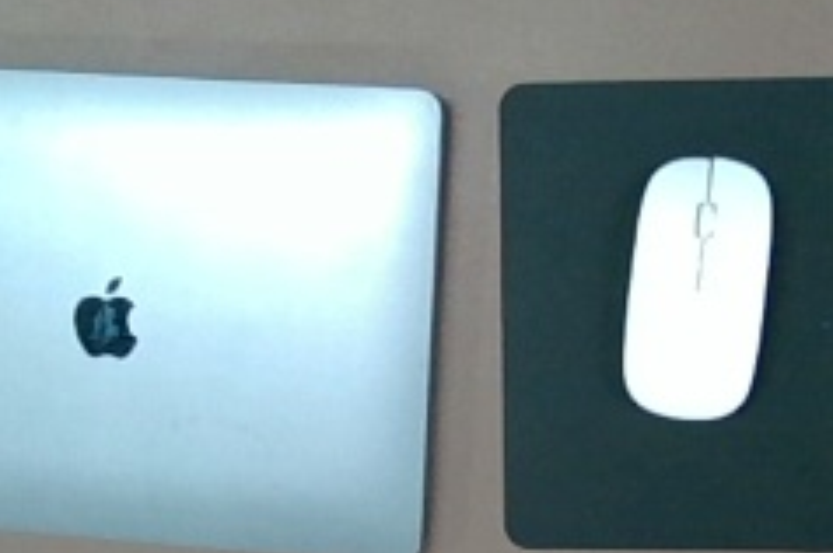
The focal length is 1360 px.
From the lens, the mouse is about 58.8 centimetres away.
The physical length of the mouse comes to roughly 11.2 centimetres.
The mouse is approximately 5.7 centimetres in width.
